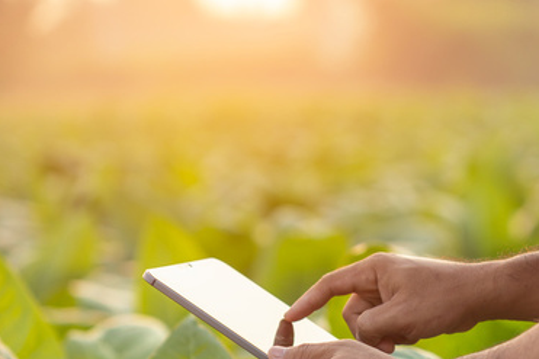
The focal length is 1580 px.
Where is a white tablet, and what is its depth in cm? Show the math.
Pixel: (231, 304)
Opposite edges: (148, 269), (333, 340)
Apparent span = sqrt((333 - 148)**2 + (340 - 269)**2) = 198 px
Real span ~ 16.6 cm
Depth = focal length * real span / apparent span = 1580 * 16.6 / 198 = 132.5 cm
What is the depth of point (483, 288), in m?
1.33
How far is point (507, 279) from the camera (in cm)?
132.4
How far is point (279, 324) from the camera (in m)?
1.31
